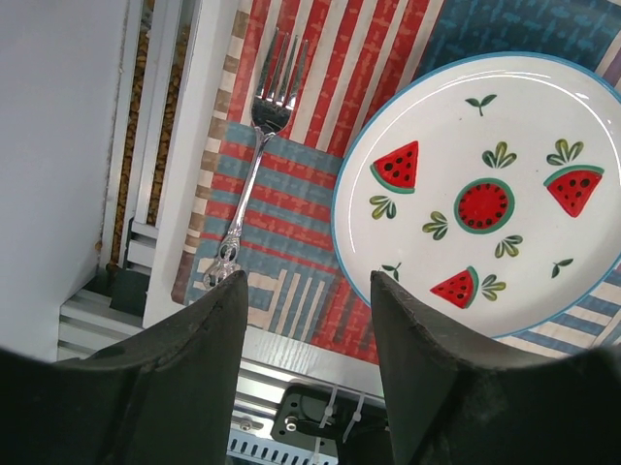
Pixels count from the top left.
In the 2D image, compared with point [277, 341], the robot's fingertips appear higher.
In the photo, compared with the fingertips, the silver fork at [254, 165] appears higher.
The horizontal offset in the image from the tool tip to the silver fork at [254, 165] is 0.04 meters to the left.
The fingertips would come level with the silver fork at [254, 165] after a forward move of 0.12 meters.
